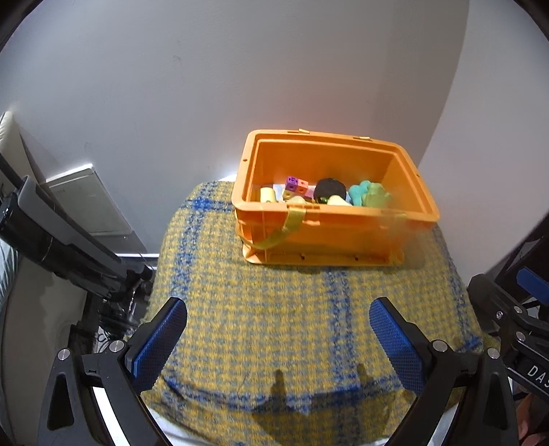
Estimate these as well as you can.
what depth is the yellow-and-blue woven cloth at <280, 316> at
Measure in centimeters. 31.8
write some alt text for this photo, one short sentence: an orange bin of small colourful items sits on a yellow and blue patterned cloth, with robot grippers in the foreground.
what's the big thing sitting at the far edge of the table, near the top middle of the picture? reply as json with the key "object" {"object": "orange bin"}
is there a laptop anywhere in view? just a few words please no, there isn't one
